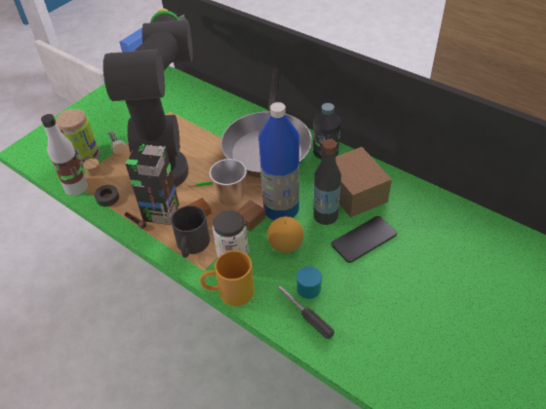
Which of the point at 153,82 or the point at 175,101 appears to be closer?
the point at 153,82

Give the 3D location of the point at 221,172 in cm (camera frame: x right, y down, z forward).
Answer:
(-12.7, -7.9, 141.1)

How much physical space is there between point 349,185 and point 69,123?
0.719 metres

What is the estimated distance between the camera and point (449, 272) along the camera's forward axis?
1258mm

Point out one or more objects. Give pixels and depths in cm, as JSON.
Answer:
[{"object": "block", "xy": [252, 214], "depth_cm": 134.4}, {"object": "bottle", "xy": [63, 158], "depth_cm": 136.0}, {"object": "jar", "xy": [230, 233], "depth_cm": 118.1}]

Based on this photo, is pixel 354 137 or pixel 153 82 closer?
pixel 153 82

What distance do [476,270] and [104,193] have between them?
91.2 centimetres

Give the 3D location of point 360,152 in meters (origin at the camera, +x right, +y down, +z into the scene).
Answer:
(0.215, -0.129, 1.409)

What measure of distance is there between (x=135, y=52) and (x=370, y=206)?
25.52 inches

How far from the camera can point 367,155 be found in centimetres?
140.1

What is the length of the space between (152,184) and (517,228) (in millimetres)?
844

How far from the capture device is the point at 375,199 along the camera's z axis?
4.487ft

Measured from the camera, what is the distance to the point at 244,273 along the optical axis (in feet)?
4.083

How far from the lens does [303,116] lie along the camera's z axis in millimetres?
1762

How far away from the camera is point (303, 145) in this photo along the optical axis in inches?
60.12

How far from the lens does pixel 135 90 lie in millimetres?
1186

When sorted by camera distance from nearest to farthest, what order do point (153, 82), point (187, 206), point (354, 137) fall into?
point (153, 82)
point (187, 206)
point (354, 137)

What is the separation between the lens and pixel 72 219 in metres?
2.402
